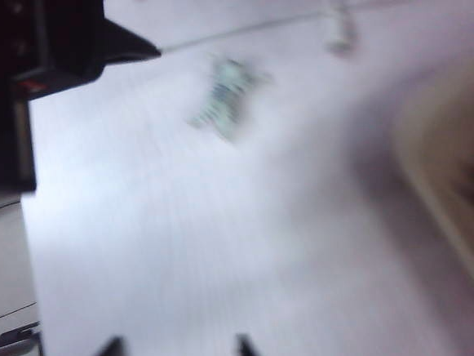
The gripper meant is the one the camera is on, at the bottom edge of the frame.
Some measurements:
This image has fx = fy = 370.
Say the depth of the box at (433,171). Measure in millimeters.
215
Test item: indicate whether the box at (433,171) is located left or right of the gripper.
right
